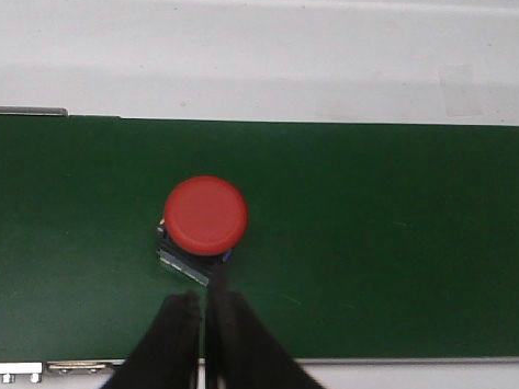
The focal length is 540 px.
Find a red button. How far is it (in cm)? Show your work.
Position in the image: (205, 216)
Endpoints: (165, 215), (247, 215)
Span in the image = 247 - 165 = 82 px
Actual span ~ 4.1 cm
Depth = focal length * actual span / span in the image = 540 * 4.1 / 82 = 27.0 cm
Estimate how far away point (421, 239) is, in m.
0.325
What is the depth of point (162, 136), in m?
0.335
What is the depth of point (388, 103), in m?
0.436
